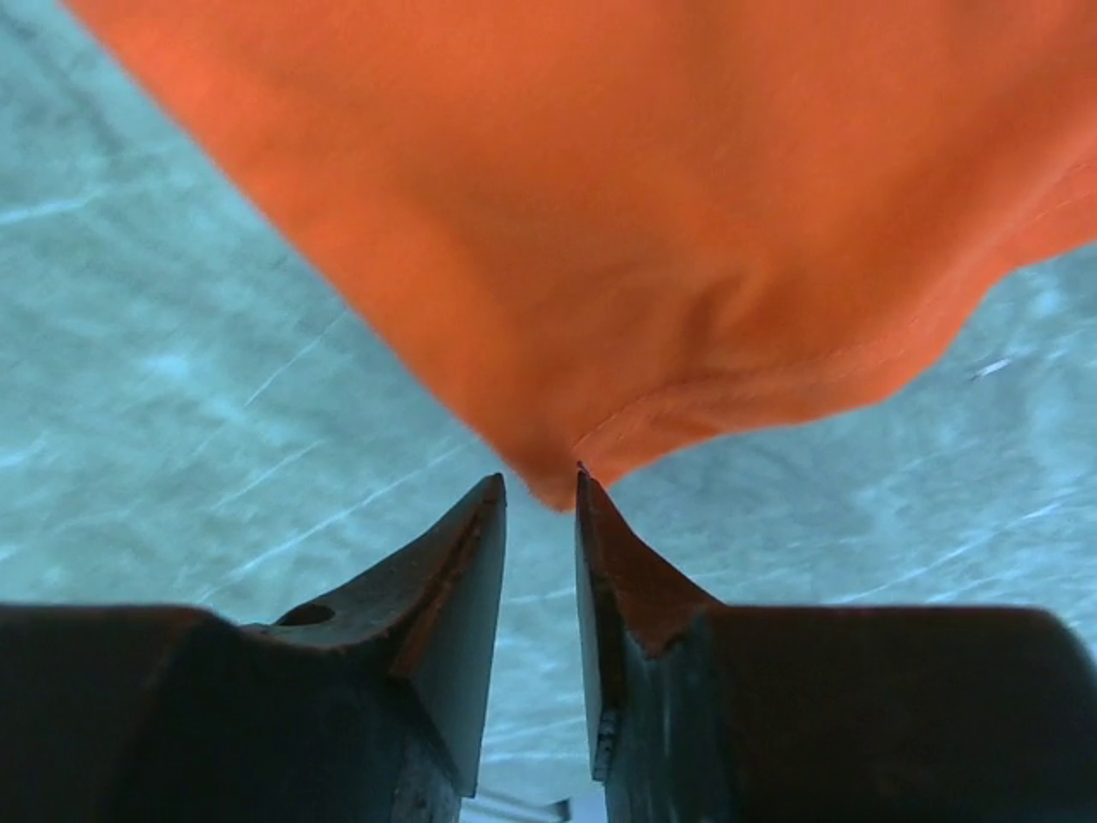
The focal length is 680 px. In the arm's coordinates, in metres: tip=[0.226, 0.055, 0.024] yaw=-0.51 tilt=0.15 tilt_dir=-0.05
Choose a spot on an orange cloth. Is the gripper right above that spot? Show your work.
Orange cloth: pixel (641, 227)
Spot straight below the gripper: (532, 448)
Error right in the picture ≈ 0.022 m
Error up in the picture ≈ 0.055 m
Picture right, in the arm's axes = (cos(yaw), sin(yaw)) = (cos(-0.51), sin(-0.51)) = (0.873, -0.488)
Picture up, in the arm's axes = (-sin(yaw), cos(yaw)) = (0.488, 0.873)
Move = error right · picture right + error up · picture up = 0.022 · (0.873, -0.488) + 0.055 · (0.488, 0.873) = (0.046, 0.037) m
Goal = tip + move = (0.226, 0.055) + (0.046, 0.037) = (0.272, 0.092) m
Length of the move = √(0.046² + 0.037²) = 0.059 m
Lined up (within 0.02 m)? 0.059 ≥ 0.02, so no
